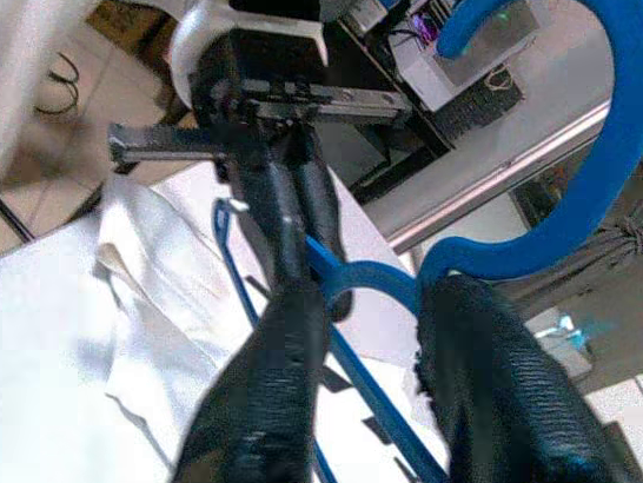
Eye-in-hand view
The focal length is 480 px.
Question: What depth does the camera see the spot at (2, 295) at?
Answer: 9.8 in

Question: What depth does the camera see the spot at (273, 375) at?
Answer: 2.7 in

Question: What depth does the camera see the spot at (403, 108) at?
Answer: 7.3 in

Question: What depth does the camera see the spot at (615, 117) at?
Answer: 2.9 in

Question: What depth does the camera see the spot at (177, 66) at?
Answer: 7.9 in

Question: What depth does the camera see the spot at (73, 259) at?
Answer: 11.4 in

